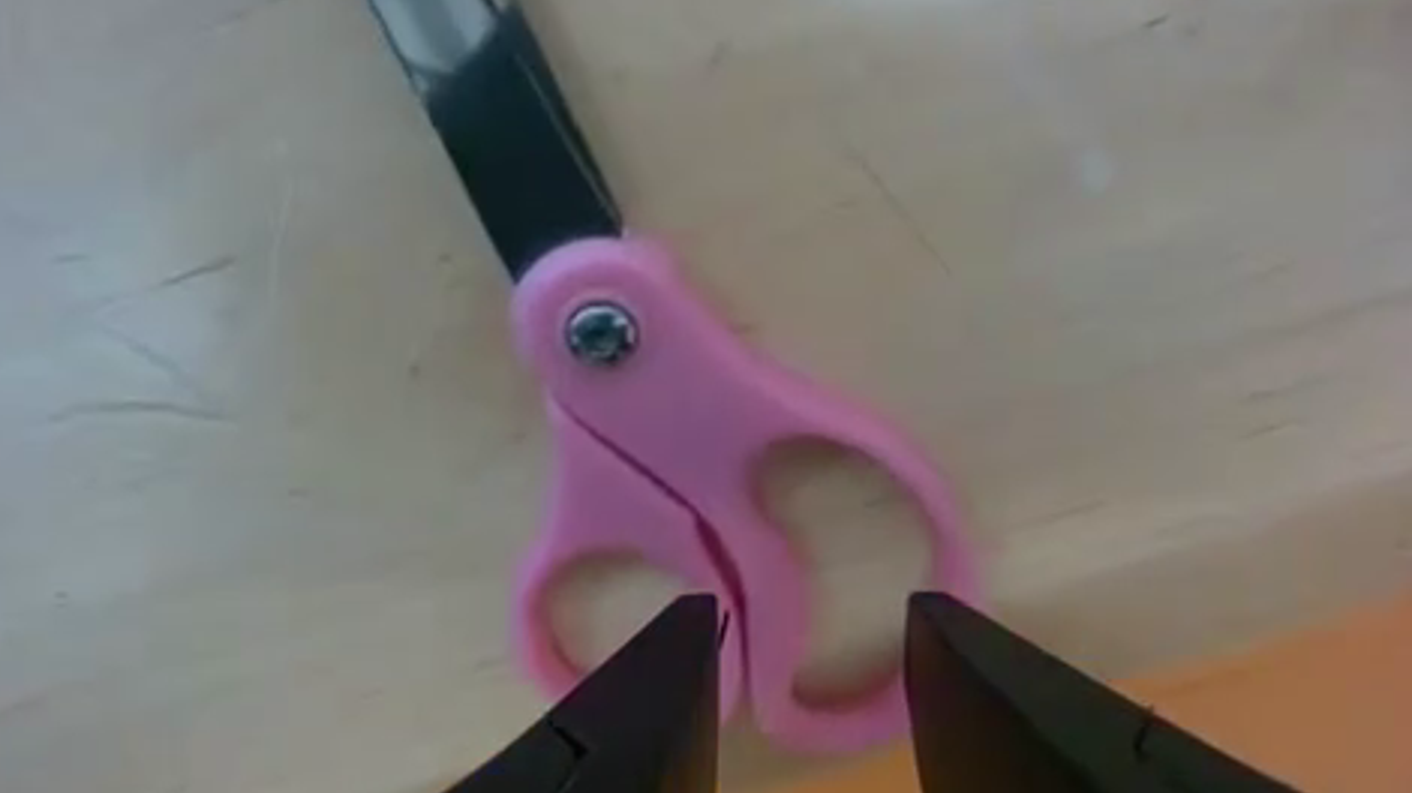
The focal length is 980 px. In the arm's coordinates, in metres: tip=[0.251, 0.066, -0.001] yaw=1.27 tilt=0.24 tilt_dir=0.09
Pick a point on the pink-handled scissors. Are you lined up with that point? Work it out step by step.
Pink-handled scissors: pixel (674, 467)
Where the gripper would land: (803, 564)
Gap right in the image ≈ -0.015 m
Gap up in the image ≈ 0.015 m
Image right, in the arm's axes = (cos(yaw), sin(yaw)) = (cos(1.27), sin(1.27)) = (0.296, 0.955)
Image up, in the arm's axes = (-sin(yaw), cos(yaw)) = (-0.955, 0.296)
Move = gap right × image right + gap up × image up = -0.015 × (0.296, 0.955) + 0.015 × (-0.955, 0.296) = (-0.019, -0.010) m
New position = tip + move = (0.251, 0.066) + (-0.019, -0.010) = (0.232, 0.056) m
Distance to move = √((-0.019)² + (-0.010)²) = 0.021 m
Lined up (within 0.02 m)? 0.021 ≥ 0.02, so no
